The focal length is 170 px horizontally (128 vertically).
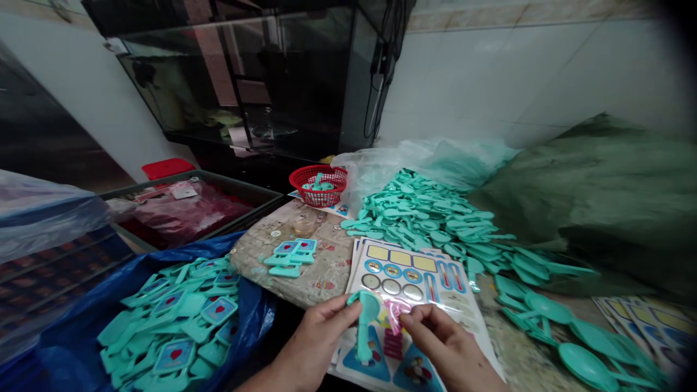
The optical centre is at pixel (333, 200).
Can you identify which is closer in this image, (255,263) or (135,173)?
(255,263)

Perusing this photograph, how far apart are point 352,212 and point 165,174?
5.570ft

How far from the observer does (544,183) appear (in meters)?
0.43

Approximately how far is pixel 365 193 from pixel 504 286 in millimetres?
395

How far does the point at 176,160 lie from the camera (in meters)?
1.58

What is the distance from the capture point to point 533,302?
31.4 cm

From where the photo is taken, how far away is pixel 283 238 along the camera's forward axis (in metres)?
0.44

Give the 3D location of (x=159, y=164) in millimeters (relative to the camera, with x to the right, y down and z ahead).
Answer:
(-1376, -380, 1354)

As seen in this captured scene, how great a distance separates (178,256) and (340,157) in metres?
0.57

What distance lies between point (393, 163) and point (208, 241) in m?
0.59

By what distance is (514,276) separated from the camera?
0.37m

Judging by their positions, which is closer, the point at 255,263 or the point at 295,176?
the point at 255,263

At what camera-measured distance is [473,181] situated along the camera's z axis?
2.086 feet

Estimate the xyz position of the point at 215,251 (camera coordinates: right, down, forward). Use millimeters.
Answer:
(-345, 199, 503)

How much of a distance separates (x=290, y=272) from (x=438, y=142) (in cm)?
58.9

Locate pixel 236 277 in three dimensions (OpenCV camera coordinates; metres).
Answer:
(-0.234, 0.248, 0.416)

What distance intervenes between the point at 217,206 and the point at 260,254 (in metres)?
0.67

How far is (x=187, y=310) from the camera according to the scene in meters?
0.34

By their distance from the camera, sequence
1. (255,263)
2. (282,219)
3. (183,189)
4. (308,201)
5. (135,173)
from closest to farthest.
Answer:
(255,263) < (282,219) < (308,201) < (183,189) < (135,173)

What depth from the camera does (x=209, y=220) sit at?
0.81 m

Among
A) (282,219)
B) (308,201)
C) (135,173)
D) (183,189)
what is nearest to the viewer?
(282,219)

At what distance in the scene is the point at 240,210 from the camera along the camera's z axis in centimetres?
92.1

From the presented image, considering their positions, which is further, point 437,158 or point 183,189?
point 183,189
